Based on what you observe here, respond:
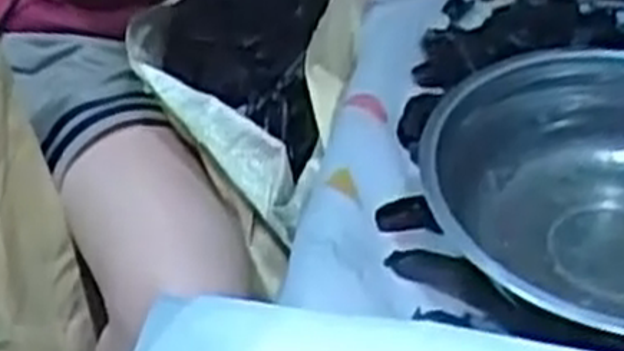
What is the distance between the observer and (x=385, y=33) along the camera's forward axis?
841mm

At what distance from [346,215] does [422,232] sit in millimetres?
45

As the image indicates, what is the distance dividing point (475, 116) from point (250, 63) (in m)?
0.275

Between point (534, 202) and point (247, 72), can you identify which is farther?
point (247, 72)

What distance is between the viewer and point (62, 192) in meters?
0.838

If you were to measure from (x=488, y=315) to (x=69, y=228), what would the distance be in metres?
0.399

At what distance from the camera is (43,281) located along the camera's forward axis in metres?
0.866

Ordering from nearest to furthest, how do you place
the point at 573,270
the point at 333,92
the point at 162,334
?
1. the point at 162,334
2. the point at 573,270
3. the point at 333,92

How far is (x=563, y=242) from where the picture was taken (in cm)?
60.6

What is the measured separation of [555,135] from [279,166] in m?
0.208

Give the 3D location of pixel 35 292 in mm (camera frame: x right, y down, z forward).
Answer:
(-222, 95, 868)

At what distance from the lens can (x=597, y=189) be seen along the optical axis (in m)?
0.622

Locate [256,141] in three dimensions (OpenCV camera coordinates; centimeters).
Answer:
(-4.0, -2.4, 77.9)

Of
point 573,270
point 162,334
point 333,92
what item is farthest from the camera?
point 333,92

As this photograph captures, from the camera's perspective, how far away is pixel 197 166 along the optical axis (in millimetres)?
804

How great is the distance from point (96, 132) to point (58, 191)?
0.057 meters

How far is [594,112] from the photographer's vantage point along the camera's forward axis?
625 mm

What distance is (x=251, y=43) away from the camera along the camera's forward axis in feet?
2.811

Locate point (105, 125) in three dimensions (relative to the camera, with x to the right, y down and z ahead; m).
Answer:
(-0.155, -0.038, 0.820)

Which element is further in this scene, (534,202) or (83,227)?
(83,227)

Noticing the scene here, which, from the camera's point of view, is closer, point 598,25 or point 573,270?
point 573,270

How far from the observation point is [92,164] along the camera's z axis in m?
0.820

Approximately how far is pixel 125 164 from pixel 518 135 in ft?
1.021
